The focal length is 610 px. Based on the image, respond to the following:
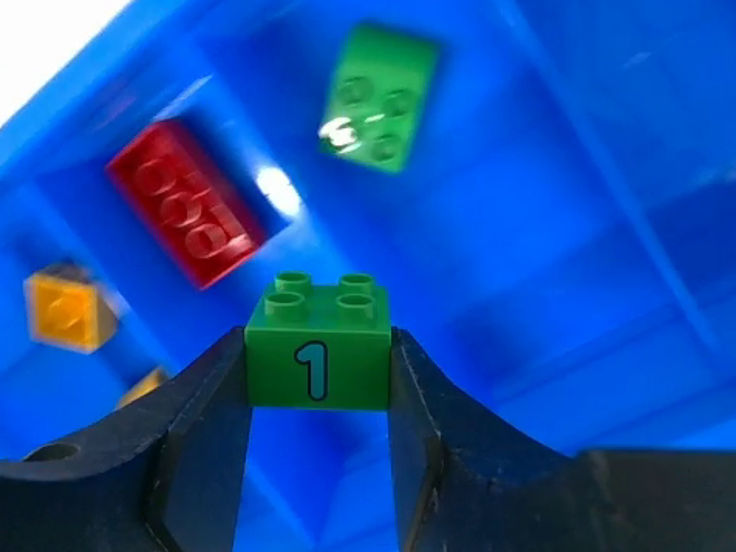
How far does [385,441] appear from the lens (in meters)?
0.284

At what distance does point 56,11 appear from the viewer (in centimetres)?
24.5

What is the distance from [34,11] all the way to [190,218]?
4.44 inches

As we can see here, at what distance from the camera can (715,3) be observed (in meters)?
0.203

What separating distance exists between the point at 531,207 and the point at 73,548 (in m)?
0.211

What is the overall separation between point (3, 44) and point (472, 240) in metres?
0.218

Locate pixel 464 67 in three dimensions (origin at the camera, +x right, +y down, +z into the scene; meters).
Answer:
(0.035, -0.077, 0.223)

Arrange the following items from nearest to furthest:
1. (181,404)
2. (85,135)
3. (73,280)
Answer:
(181,404)
(85,135)
(73,280)

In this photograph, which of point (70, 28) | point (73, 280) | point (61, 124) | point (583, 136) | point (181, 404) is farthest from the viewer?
point (73, 280)

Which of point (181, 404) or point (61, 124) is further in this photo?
point (61, 124)

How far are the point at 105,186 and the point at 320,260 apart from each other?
0.092 meters

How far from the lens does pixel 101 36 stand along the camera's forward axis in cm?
16.1

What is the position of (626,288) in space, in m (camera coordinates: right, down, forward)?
(0.103, 0.005, 0.244)

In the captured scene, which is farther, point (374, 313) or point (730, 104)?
point (730, 104)

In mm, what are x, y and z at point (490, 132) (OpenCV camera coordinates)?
(46, -54, 230)

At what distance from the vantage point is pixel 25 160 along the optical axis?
18.4cm

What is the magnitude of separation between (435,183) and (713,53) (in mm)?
104

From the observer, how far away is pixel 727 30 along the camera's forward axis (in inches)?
8.07

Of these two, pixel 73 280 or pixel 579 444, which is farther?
pixel 73 280

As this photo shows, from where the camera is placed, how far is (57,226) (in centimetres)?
21.2

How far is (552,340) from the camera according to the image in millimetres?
257

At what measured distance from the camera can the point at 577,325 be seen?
0.831 feet

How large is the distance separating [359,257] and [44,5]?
0.170 metres
